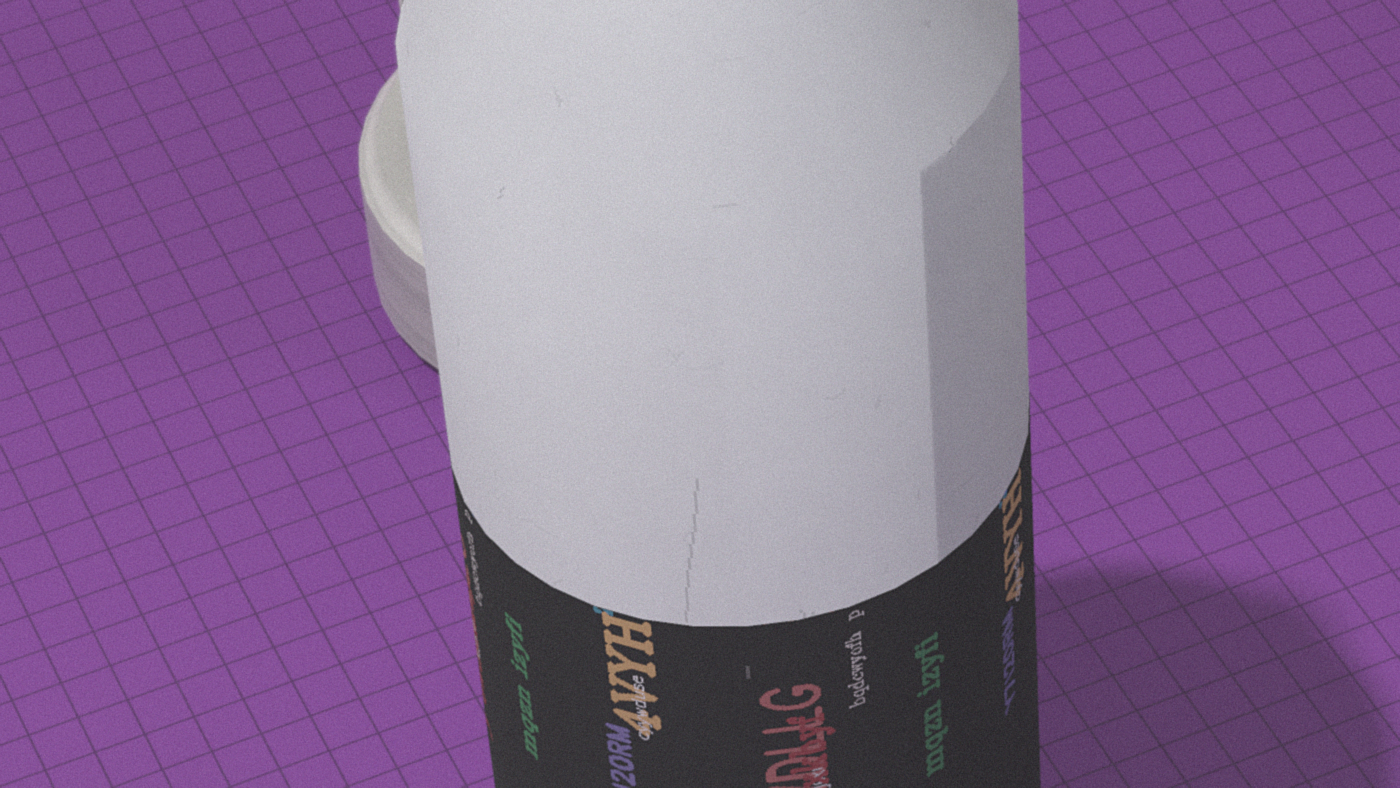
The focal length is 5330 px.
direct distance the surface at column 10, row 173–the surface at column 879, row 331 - 39.0 centimetres
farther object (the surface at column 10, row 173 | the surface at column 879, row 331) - the surface at column 10, row 173
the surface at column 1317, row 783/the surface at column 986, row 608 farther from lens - the surface at column 1317, row 783
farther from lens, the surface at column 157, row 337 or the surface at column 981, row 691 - the surface at column 157, row 337
